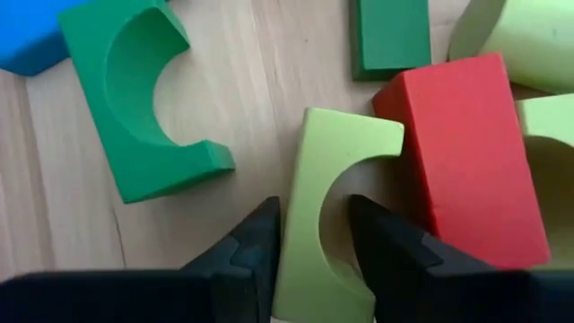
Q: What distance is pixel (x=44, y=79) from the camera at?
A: ~10.9 centimetres
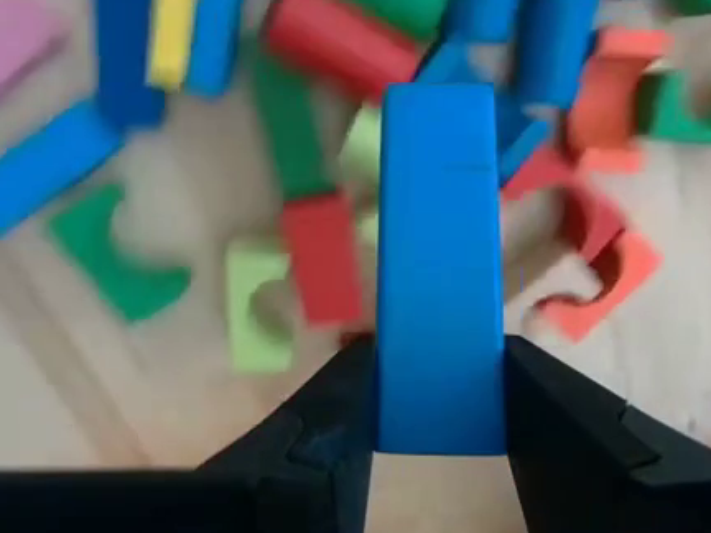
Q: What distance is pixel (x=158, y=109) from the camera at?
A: ~23.9 centimetres
